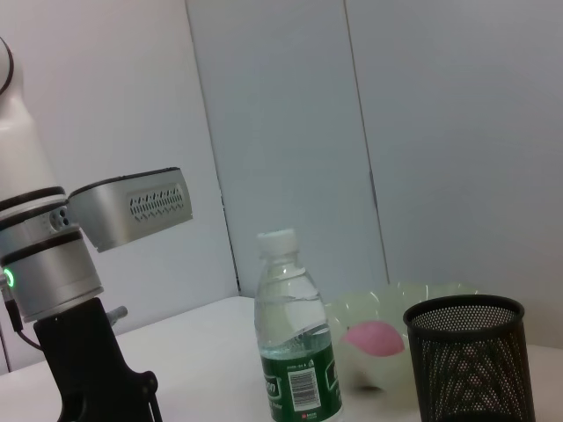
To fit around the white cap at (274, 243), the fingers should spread 2 cm.
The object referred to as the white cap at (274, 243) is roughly 3 cm long.
